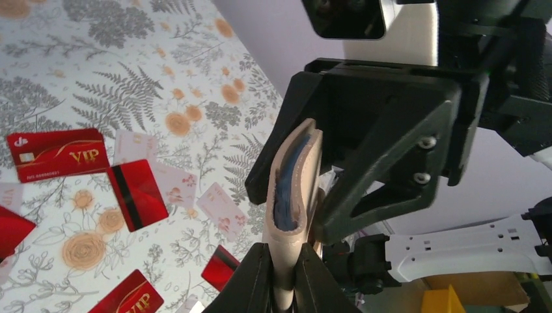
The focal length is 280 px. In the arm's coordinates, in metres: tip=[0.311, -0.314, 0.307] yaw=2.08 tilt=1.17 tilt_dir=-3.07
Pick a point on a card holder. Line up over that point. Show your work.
Card holder: pixel (293, 195)
Spot straight below the gripper: (73, 303)
Error right in the image ≈ -0.011 m, ignoring height (the point only appears right of the landing spot because of the viewpoint)
Error up in the image ≈ 0.014 m
Image right, in the arm's axes = (cos(yaw), sin(yaw)) = (cos(2.08), sin(2.08)) = (-0.487, 0.873)
Image up, in the arm's axes = (-sin(yaw), cos(yaw)) = (-0.873, -0.487)
Move = error right × image right + error up × image up = -0.011 × (-0.487, 0.873) + 0.014 × (-0.873, -0.487) = (-0.007, -0.016) m
Goal = tip + move = (0.311, -0.314) + (-0.007, -0.016) = (0.304, -0.330) m
Length of the move = √((-0.007)² + (-0.016)²) = 0.017 m
Lined up to begin with (within 0.02 m)? 0.017 < 0.02, so yes
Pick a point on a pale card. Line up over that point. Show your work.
Pale card: pixel (215, 203)
Spot straight below the gripper: (73, 303)
Error right in the image ≈ 0.147 m
Error up in the image ≈ 0.147 m
Image right, in the arm's axes = (cos(yaw), sin(yaw)) = (cos(2.08), sin(2.08)) = (-0.487, 0.873)
Image up, in the arm's axes = (-sin(yaw), cos(yaw)) = (-0.873, -0.487)
Move = error right × image right + error up × image up = 0.147 × (-0.487, 0.873) + 0.147 × (-0.873, -0.487) = (-0.200, 0.057) m
Goal = tip + move = (0.311, -0.314) + (-0.200, 0.057) = (0.111, -0.257) m
Length of the move = √((-0.200)² + 0.057²) = 0.208 m
Lined up to begin with (within 0.02 m)? 0.208 ≥ 0.02, so no
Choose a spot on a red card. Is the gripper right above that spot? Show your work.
Red card: pixel (52, 154)
Spot straight below the gripper: (73, 303)
Error right in the image ≈ -0.069 m
Error up in the image ≈ 0.143 m
Image right, in the arm's axes = (cos(yaw), sin(yaw)) = (cos(2.08), sin(2.08)) = (-0.487, 0.873)
Image up, in the arm's axes = (-sin(yaw), cos(yaw)) = (-0.873, -0.487)
Move = error right × image right + error up × image up = -0.069 × (-0.487, 0.873) + 0.143 × (-0.873, -0.487) = (-0.091, -0.130) m
Goal = tip + move = (0.311, -0.314) + (-0.091, -0.130) = (0.220, -0.444) m
Length of the move = √((-0.091)² + (-0.130)²) = 0.159 m
Lined up (within 0.02 m)? 0.159 ≥ 0.02, so no
